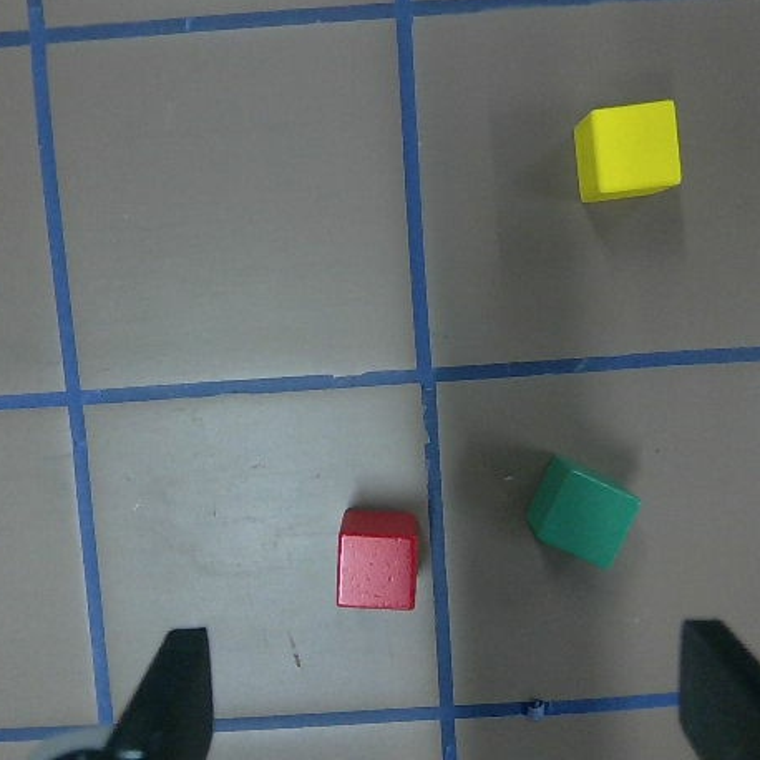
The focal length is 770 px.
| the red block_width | 4.8 cm |
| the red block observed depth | 47.3 cm |
